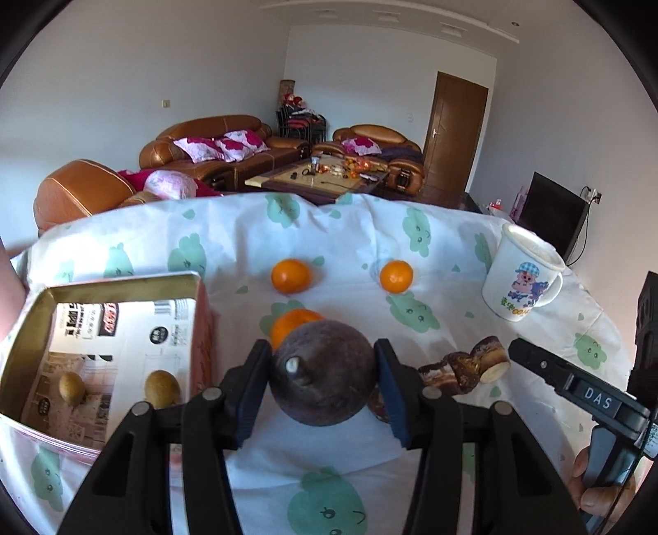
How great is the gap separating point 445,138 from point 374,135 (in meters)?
1.27

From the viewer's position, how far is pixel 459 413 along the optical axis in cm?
6.3

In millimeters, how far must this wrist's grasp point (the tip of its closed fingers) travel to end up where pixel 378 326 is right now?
109

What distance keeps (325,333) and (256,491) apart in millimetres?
108

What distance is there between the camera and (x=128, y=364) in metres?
0.15

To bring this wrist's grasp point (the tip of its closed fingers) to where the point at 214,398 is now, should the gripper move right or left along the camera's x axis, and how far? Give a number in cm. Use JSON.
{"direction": "left", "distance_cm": 3.5}

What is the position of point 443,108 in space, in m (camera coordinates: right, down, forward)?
(1.981, -2.823, 3.032)

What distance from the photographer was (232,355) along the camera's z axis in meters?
0.18

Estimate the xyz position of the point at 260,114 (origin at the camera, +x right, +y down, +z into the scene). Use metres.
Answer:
(-0.955, -2.632, 3.246)

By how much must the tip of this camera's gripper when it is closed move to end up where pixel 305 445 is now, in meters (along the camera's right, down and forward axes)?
(-0.010, 0.069, 0.005)

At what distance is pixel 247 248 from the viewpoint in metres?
0.26

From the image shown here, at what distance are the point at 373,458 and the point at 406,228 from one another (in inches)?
10.16

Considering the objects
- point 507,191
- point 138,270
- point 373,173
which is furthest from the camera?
point 507,191

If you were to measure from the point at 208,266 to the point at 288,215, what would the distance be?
4.02 inches

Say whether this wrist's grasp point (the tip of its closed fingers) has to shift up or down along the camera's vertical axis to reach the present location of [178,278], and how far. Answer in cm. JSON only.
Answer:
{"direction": "up", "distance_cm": 3.7}

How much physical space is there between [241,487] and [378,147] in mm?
3718

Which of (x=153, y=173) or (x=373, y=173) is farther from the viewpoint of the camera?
(x=373, y=173)

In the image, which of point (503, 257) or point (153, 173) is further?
point (153, 173)

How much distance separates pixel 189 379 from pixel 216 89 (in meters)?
3.51

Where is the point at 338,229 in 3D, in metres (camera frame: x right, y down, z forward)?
(0.018, -0.058, 0.272)

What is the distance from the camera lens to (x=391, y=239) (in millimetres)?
291

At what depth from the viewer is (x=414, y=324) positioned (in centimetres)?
23.1

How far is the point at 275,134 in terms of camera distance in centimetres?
358.6

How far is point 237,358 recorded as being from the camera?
180 mm

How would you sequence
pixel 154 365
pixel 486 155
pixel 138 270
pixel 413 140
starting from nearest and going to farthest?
pixel 154 365
pixel 138 270
pixel 486 155
pixel 413 140

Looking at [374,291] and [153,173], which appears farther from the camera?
[153,173]

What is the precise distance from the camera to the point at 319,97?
3452 millimetres
